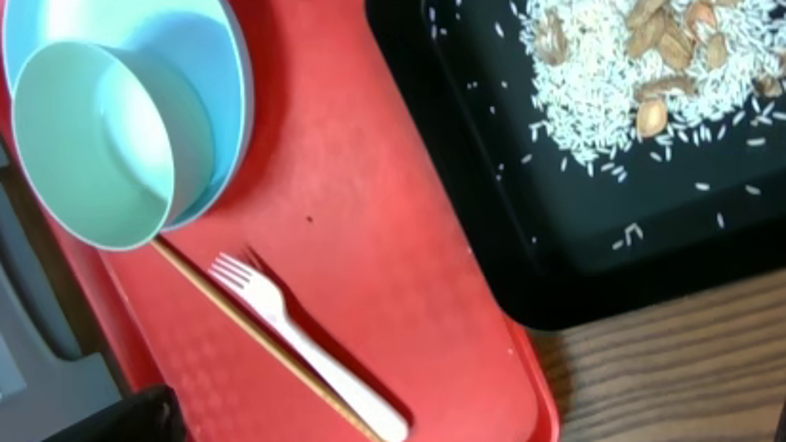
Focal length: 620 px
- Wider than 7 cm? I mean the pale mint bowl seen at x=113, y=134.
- yes
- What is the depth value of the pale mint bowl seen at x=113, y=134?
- approx. 39.0 cm
